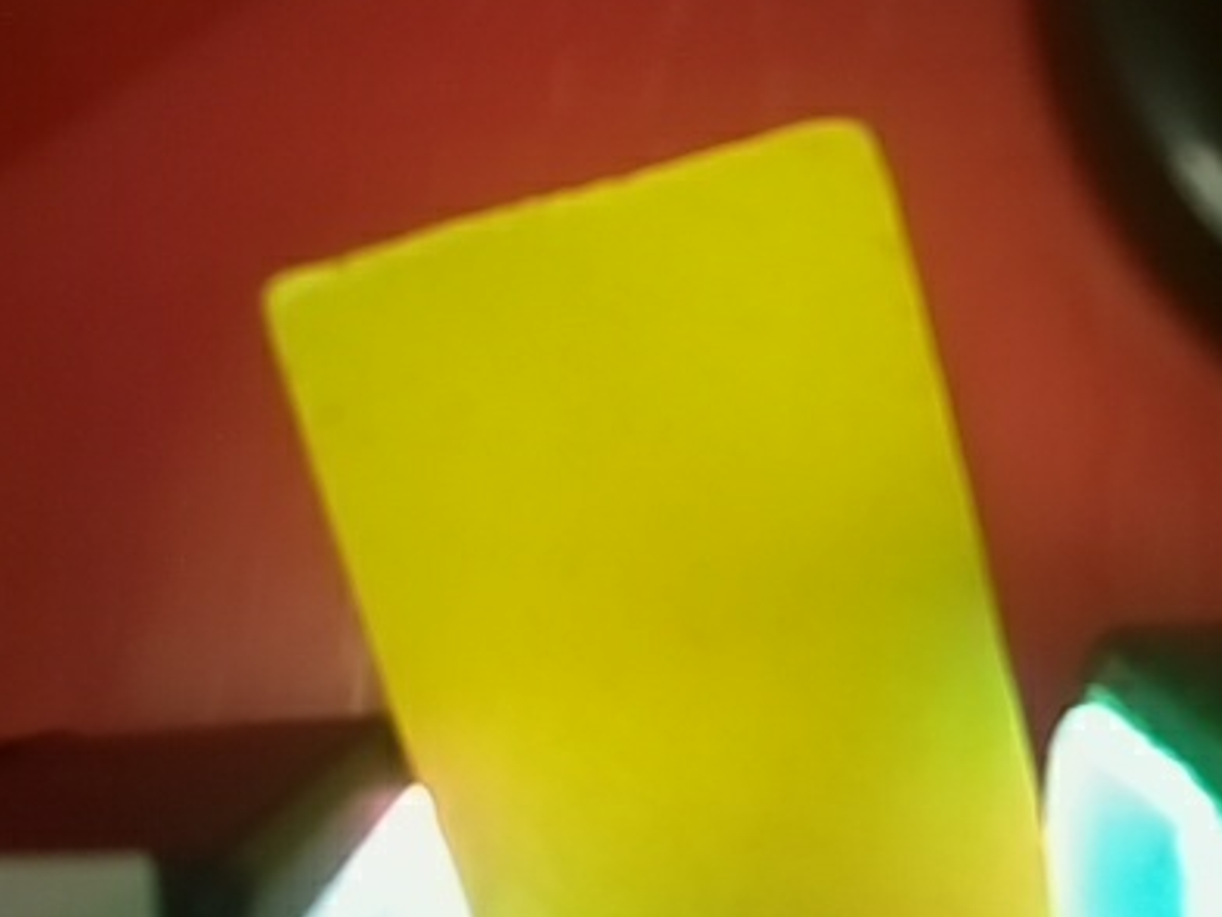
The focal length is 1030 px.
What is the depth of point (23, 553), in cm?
6.7
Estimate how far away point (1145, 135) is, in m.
0.07
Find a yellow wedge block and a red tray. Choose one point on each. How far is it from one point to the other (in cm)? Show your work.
Yellow wedge block: at (671, 687), depth ~ 5.6 cm
Red tray: at (188, 123), depth ~ 7.6 cm
Gap in the image plane ~ 5.3 cm
Depth gap = 7.6 - 5.6 = 2.0 cm
Distance = sqrt(gap in the image plane**2 + depth gap**2) = sqrt(5.3**2 + 2.0**2) = 5.7 cm
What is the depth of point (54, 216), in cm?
7.3
